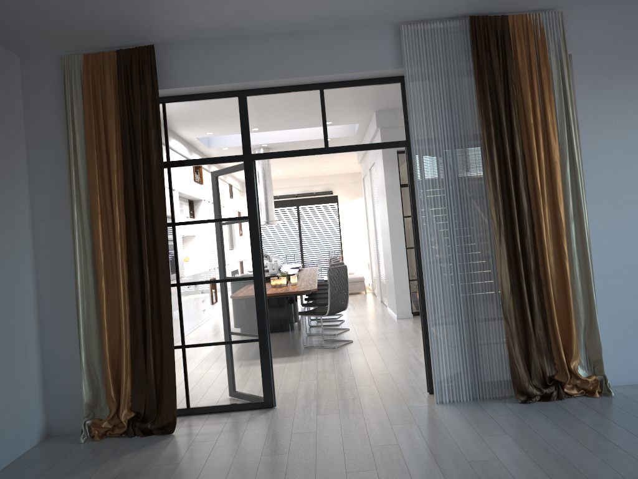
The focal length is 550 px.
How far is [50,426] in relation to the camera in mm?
4432

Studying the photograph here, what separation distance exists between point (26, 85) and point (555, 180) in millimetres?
4323

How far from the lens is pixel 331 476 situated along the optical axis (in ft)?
10.5

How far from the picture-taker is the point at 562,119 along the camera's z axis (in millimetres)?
4414

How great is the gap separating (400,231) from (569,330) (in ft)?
15.3

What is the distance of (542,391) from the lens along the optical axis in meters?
4.21

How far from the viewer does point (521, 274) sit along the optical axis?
4277 mm

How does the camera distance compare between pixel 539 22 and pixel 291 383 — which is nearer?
pixel 539 22

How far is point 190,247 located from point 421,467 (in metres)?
2.54

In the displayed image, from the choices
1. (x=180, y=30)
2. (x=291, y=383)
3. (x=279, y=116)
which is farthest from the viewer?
(x=291, y=383)

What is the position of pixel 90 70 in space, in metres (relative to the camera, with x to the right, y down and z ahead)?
(-1.85, -1.25, 4.46)

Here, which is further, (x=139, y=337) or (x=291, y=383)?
(x=291, y=383)

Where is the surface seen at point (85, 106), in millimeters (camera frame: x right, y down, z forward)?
(-1879, -947, 4436)

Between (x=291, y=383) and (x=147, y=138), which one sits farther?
(x=291, y=383)

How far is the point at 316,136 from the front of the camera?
15.4ft

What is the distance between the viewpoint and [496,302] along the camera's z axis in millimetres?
4387

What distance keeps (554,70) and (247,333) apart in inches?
130

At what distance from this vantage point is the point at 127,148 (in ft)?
14.4

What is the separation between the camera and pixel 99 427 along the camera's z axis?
427 centimetres

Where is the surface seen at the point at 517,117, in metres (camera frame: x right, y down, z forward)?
(1.58, -0.85, 4.40)

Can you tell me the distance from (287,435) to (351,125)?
8.26 feet

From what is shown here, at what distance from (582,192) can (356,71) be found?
205 cm

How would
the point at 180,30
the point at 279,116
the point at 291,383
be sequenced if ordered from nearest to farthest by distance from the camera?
the point at 180,30 < the point at 279,116 < the point at 291,383
